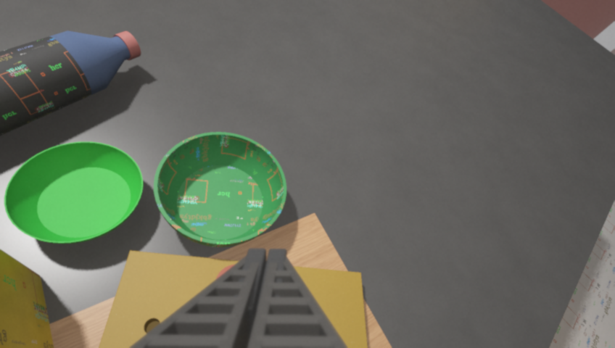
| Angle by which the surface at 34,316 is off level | 90 deg |
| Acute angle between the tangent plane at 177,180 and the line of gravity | 33 deg |
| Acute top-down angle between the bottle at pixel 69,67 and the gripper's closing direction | 54 deg |
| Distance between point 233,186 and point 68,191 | 0.15 metres |
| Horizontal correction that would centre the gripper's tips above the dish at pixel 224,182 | 0.13 metres |
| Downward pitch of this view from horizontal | 53 deg |
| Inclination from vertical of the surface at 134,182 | 32 deg |
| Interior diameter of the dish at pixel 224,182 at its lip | 0.12 metres |
